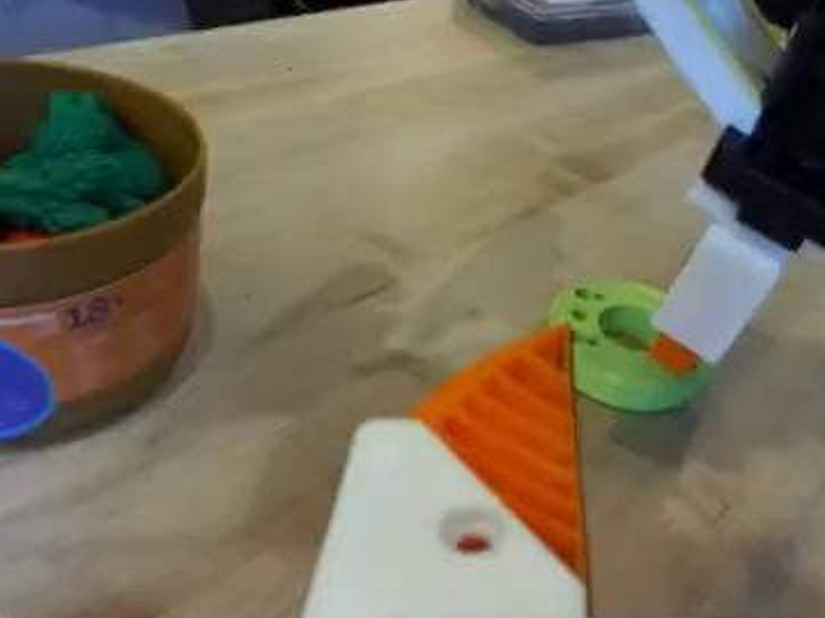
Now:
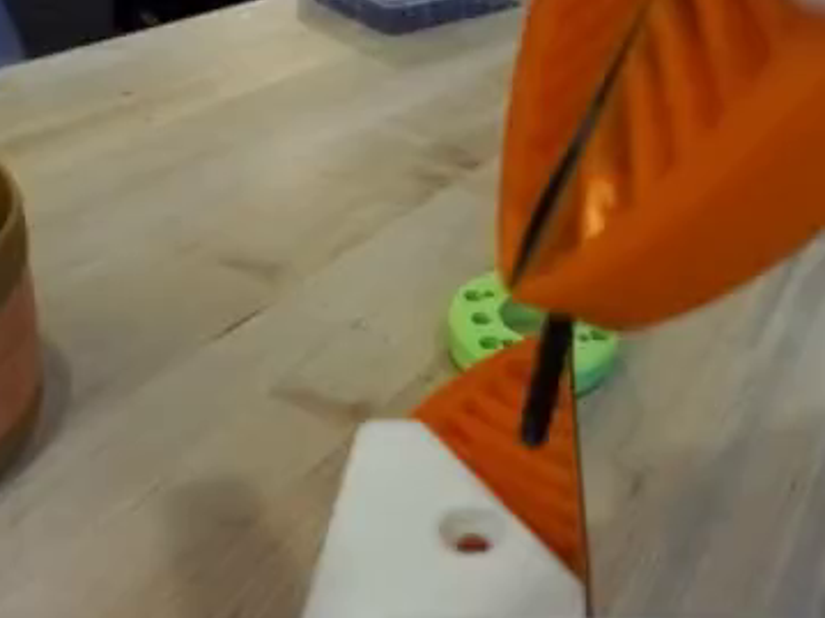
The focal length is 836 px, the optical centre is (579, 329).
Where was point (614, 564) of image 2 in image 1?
[690, 587]
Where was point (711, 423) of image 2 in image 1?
[805, 462]
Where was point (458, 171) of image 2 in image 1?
[585, 182]
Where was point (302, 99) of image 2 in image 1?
[447, 95]
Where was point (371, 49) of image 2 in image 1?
[517, 57]
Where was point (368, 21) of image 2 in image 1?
[517, 30]
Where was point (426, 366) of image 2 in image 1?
hidden
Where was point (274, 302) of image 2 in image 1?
[402, 280]
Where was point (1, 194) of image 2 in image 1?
[190, 143]
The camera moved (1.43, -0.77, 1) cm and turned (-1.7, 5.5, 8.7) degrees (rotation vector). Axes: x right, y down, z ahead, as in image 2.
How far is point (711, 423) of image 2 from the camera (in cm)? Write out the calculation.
Same point in image 1: (805, 462)
Lens distortion: small
With the camera's turn undone = (805, 462) rotated by (1.7, -5.5, -8.7) degrees = (736, 405)
Shift in x = 736 - 711 = 25 px
Pixels from centre = 736 - 579 = 157 px
Depth = (focal length * move right - pixels from centre * move ahead) / shift = (836 * 1.43 - 157 * 1) / 25 = (1195.48 - 157) / 25 = 1038.48 / 25 = 41.5 cm
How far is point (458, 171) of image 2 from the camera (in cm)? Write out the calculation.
Same point in image 1: (585, 182)
Lens distortion: small
With the camera's turn undone = (585, 182) rotated by (1.7, -5.5, -8.7) degrees = (480, 162)
Shift in x = 480 - 458 = 22 px
Pixels from centre = 480 - 579 = -99 px
Depth = (focal length * move right - pixels from centre * move ahead) / shift = (836 * 1.43 - (-99) * 1) / 22 = (1195.48 - (-99)) / 22 = 1294.48 / 22 = 58.8 cm
